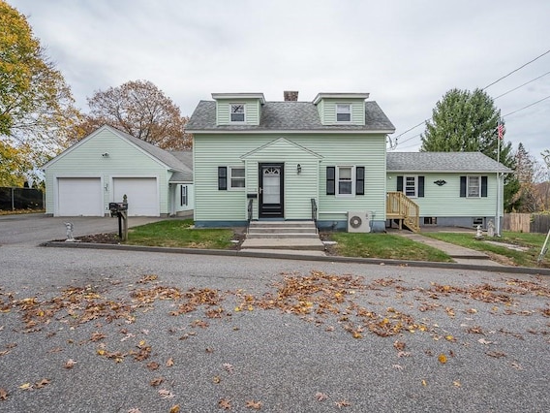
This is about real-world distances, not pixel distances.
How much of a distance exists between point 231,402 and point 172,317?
2.10 meters

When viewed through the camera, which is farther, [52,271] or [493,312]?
[52,271]

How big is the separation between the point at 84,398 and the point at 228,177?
12283 mm

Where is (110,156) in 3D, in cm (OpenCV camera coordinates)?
(-1006, -307, 2049)

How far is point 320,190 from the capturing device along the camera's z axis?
47.8 ft

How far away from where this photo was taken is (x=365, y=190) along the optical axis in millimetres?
14588

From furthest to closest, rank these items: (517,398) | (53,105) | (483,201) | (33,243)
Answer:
(53,105)
(483,201)
(33,243)
(517,398)

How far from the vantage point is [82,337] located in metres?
3.86

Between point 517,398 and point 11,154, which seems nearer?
point 517,398

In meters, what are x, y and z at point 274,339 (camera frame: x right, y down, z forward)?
(0.00, 1.55, 3.85)

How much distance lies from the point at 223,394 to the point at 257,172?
11.3 meters

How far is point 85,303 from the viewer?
4975 millimetres

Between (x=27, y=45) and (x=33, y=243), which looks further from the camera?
(x=27, y=45)

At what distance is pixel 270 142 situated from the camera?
46.1 ft

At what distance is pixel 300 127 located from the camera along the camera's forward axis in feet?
47.8

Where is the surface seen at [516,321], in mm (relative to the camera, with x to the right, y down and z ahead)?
(3388, 1608, 4550)

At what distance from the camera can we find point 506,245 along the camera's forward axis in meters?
11.0

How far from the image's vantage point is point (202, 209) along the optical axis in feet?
48.3

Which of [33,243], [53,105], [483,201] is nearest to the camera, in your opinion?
[33,243]

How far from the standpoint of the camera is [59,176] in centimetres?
2051

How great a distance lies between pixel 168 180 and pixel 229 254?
512 inches

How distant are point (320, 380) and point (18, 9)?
94.9 ft

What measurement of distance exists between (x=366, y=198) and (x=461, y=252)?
18.2ft
